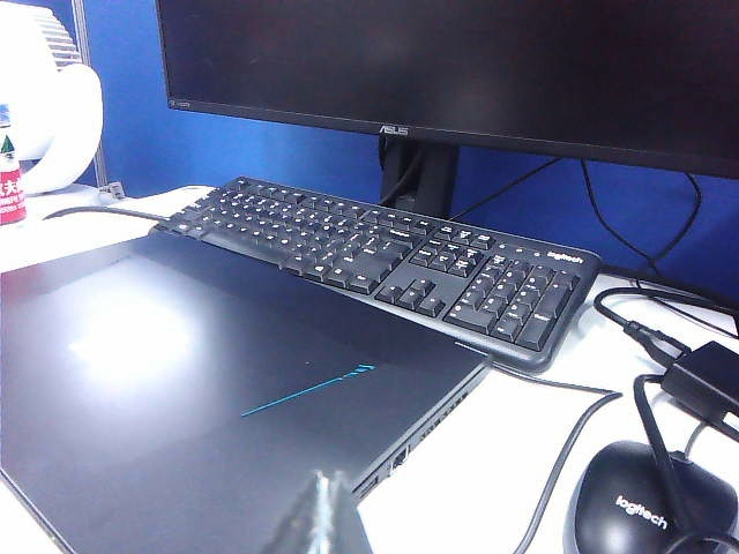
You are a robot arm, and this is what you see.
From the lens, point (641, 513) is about 21.5 centimetres away.
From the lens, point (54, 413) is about 26.6 centimetres away.
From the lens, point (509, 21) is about 41.5 centimetres away.
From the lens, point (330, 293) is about 41.2 centimetres away.
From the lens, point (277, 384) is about 29.9 centimetres away.
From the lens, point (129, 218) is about 63.7 centimetres away.
